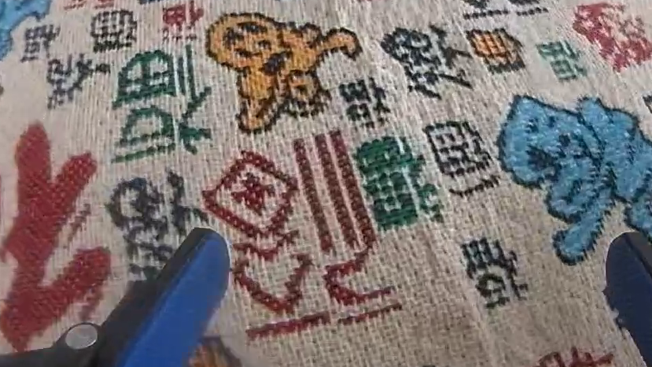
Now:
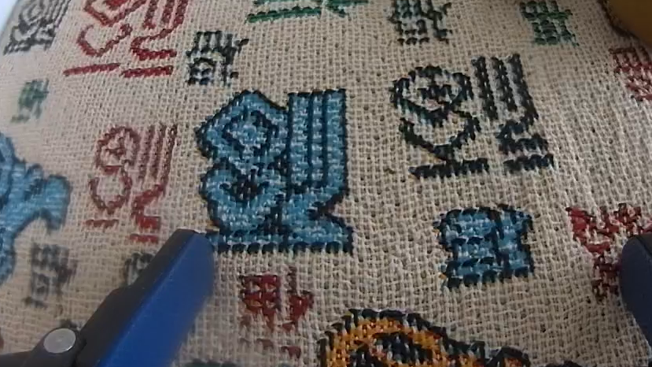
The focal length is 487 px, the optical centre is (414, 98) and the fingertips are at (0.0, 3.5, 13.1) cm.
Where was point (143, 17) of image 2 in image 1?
out of view
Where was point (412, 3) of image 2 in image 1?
out of view
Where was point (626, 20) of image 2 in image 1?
out of view
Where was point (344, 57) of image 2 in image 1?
out of view
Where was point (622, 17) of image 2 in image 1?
out of view
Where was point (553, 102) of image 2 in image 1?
out of view
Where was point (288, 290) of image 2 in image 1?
[189, 10]
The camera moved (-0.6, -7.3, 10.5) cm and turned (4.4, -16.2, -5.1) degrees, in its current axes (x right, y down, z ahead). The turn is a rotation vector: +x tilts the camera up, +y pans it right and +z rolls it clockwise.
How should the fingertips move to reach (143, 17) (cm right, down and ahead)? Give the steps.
Match in image 1: out of view, so can't triangulate
Estimated depth ≈ 16.3 cm
Right of the camera ≈ -10.3 cm
Down from the camera ≈ -3.1 cm
From the fingertips = (right, down, depth) − fingertips = (-10.3, -3.1, 16.3) − (0.0, 3.5, 13.1) = (-10.3, -6.6, 3.2) cm
Between the fingers? no
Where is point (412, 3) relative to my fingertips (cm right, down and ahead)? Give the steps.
Match in image 1: out of view, so can't triangulate
Estimated depth ≈ 16.4 cm
Right of the camera = (x − centre x) × depth / focal length = (412 − 414) × 16.4 / 487 = -0.1 cm
Down from the camera = (y − centre y) × depth / focal length = (3 − 98) × 16.4 / 487 = -3.2 cm
From the fingertips = (right, down, depth) − fingertips = (-0.1, -3.2, 16.4) − (0.0, 3.5, 13.1) = (-0.1, -6.7, 3.3) cm
Between the fingers? no
